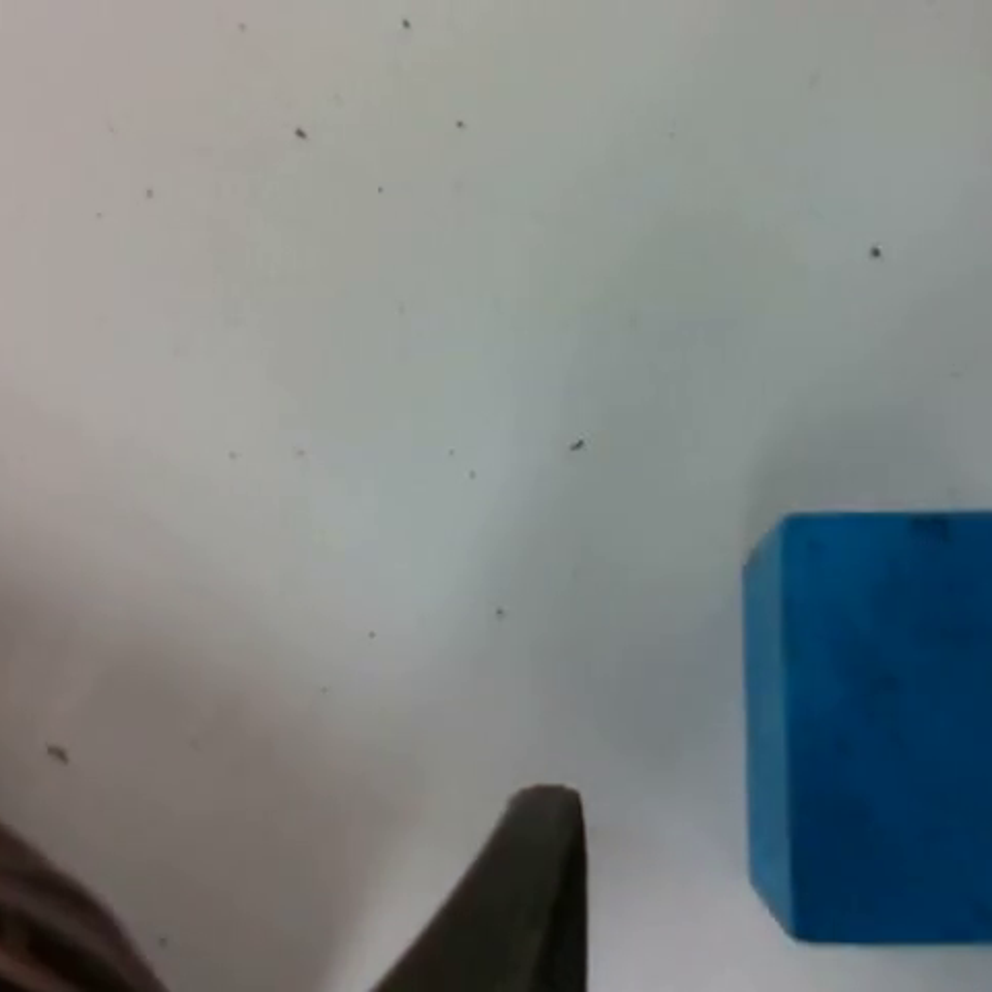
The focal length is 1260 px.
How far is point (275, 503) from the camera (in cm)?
19.7
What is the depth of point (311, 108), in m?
0.21
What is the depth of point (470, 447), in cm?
20.0
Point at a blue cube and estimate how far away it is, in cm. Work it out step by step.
Location: (984, 724)
Edges: (981, 513), (987, 943)
Size in pixels = √((987 - 981)² + (943 - 513)²) = 430 px
True size ≈ 4.9 cm
Distance from the camera = focal length · true size / size in pixels = 1260 · 4.9 / 430 = 14.4 cm
